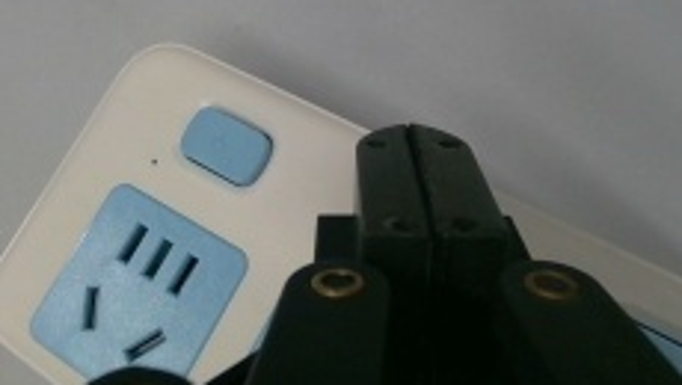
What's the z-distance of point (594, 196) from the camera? 13.8 centimeters
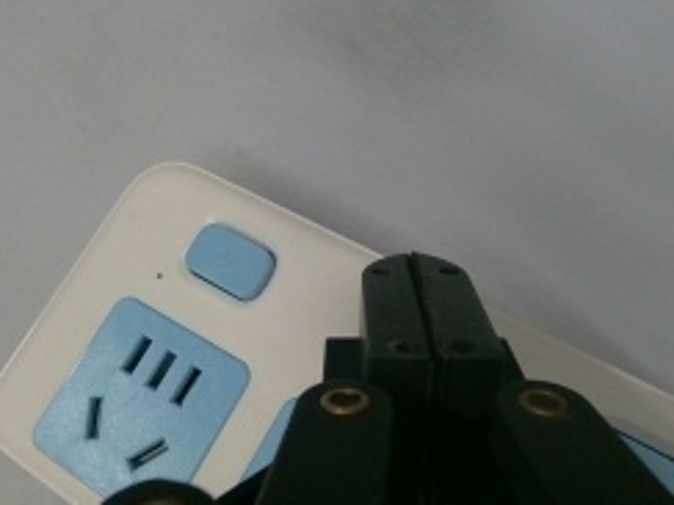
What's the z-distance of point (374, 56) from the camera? 16.7 centimeters
